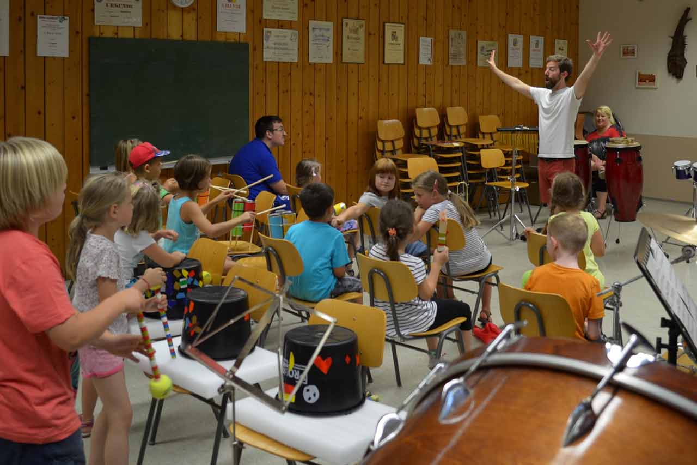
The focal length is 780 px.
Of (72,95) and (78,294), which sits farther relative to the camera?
(72,95)

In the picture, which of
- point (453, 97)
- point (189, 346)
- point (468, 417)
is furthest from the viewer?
point (453, 97)

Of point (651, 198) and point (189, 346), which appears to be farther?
point (651, 198)

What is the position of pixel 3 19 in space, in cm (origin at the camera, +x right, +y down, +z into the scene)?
(-265, -163, 600)

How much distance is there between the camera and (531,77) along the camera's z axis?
10.4 metres

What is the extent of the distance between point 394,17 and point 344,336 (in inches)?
267

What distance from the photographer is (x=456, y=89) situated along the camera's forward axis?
31.2 feet

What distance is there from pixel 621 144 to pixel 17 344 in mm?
6537

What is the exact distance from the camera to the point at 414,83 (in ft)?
29.7

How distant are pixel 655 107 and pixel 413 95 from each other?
141 inches

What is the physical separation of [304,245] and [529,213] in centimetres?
576

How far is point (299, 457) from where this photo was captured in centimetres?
228

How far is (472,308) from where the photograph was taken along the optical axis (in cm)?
548

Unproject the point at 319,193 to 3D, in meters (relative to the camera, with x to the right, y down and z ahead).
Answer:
(-0.15, -0.20, 4.10)

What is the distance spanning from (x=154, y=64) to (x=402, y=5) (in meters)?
3.16

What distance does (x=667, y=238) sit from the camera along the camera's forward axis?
682 cm

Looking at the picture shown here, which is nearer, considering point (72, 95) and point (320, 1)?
point (72, 95)

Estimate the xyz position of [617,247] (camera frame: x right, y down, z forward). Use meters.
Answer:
(2.58, 0.15, 7.50)

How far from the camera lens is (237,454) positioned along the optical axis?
237 centimetres

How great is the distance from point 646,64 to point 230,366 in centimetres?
930

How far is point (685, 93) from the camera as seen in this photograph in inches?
397

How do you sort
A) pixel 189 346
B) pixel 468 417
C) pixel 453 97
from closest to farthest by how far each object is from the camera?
1. pixel 468 417
2. pixel 189 346
3. pixel 453 97

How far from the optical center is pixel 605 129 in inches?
344
